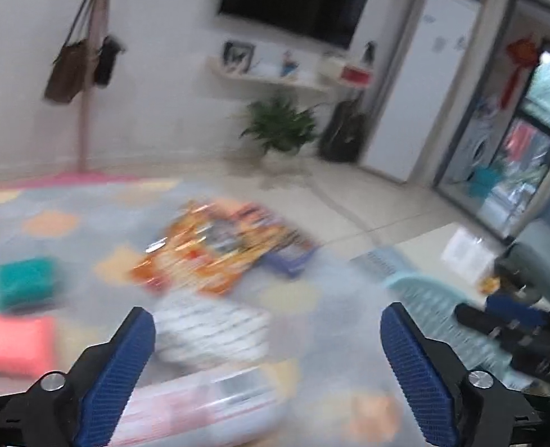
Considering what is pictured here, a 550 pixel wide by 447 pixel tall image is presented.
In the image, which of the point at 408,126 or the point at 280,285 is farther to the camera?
the point at 408,126

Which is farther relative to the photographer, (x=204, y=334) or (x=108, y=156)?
(x=108, y=156)

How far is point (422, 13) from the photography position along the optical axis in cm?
204.5

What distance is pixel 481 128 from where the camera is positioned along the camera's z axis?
10.661ft

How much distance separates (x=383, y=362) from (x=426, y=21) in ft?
8.631

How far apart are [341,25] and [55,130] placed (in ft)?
5.943

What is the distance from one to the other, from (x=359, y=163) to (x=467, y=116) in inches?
44.18

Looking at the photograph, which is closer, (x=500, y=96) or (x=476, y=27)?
(x=476, y=27)

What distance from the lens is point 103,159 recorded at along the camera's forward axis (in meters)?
1.637

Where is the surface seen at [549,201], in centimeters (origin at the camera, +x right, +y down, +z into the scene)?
(214.8, -16.5, 206.9)

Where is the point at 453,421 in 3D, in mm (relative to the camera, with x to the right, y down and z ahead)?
(41, 46, 62)

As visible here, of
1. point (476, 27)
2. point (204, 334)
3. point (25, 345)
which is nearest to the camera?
point (25, 345)

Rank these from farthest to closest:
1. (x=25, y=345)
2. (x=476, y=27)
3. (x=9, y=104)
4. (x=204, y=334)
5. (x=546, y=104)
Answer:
(x=546, y=104) → (x=476, y=27) → (x=9, y=104) → (x=204, y=334) → (x=25, y=345)

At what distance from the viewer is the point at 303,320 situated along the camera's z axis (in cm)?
27.7

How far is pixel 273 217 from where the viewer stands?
351 mm

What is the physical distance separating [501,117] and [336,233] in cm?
317.2

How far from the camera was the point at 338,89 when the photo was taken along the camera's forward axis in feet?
7.807

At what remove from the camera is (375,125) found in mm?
2573

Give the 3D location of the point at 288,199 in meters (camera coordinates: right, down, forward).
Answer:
(0.076, -0.138, 1.980)

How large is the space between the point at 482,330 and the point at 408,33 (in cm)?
273.7

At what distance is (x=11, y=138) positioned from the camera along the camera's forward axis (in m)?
1.237

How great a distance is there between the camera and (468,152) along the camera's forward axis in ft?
10.752

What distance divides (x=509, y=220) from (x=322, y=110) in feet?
7.968
